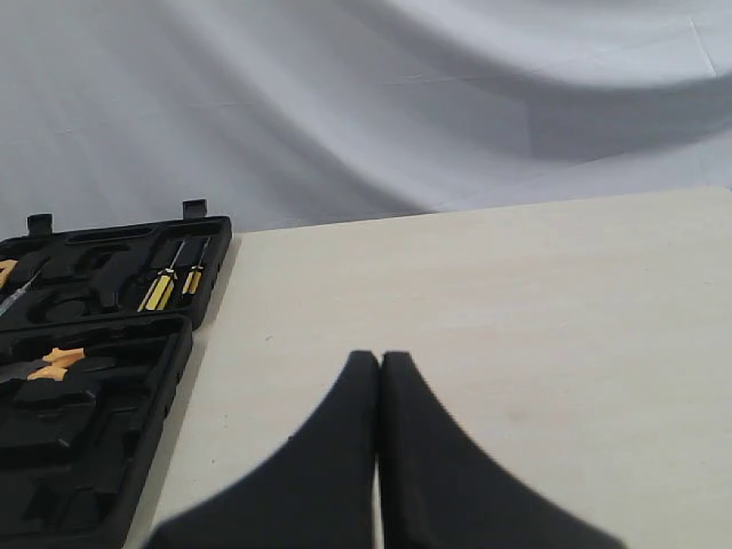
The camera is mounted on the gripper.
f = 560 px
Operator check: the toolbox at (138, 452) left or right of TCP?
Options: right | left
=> left
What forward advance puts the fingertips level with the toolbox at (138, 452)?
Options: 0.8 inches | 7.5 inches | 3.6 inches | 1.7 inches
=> 7.5 inches
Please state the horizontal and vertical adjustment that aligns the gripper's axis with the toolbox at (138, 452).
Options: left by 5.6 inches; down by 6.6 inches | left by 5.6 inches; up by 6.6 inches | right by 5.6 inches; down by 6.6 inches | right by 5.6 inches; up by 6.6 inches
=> left by 5.6 inches; down by 6.6 inches
